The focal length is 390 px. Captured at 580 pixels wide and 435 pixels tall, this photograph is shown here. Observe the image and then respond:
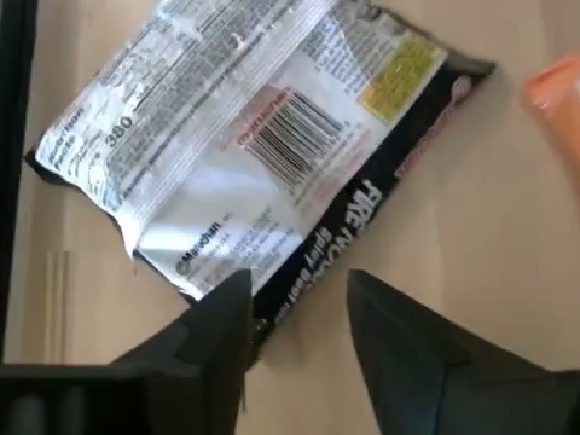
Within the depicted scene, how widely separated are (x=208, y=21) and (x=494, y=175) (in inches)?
4.85

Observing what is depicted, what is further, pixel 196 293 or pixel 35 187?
pixel 35 187

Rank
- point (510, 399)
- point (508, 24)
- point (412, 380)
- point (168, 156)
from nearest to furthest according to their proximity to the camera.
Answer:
point (510, 399)
point (412, 380)
point (168, 156)
point (508, 24)

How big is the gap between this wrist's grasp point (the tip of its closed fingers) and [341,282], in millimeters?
47

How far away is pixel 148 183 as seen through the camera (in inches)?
5.42

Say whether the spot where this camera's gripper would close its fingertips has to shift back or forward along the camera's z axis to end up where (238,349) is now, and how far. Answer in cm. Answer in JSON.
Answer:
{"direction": "back", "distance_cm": 3.3}

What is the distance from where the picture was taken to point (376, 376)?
85mm

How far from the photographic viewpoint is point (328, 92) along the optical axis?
14.3cm

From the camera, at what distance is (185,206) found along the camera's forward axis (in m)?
0.138

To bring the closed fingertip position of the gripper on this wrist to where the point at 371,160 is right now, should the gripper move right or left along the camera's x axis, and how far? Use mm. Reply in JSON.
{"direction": "right", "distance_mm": 25}

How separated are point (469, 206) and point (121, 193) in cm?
13.0

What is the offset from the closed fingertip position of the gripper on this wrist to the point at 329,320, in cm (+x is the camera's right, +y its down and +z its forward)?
(1.1, 2.0, 4.1)

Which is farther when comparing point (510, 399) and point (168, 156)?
point (168, 156)

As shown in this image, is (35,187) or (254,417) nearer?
(254,417)

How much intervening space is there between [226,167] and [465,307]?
10.2 centimetres

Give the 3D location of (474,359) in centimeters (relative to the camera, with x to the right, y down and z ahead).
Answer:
(2.9, 2.2, 6.2)

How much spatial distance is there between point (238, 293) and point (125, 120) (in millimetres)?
89

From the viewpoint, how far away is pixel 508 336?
5.66 inches

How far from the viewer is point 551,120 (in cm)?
15.3

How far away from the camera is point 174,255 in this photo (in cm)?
14.0

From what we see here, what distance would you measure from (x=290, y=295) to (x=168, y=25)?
0.363 feet

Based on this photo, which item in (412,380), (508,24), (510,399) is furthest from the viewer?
(508,24)

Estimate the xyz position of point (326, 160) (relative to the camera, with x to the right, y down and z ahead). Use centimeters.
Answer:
(1.3, -2.1, 14.3)

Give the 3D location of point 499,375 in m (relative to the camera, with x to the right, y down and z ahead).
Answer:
(0.029, 0.022, 0.054)

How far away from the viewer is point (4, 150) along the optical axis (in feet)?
0.563

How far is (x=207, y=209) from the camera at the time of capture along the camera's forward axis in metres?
0.139
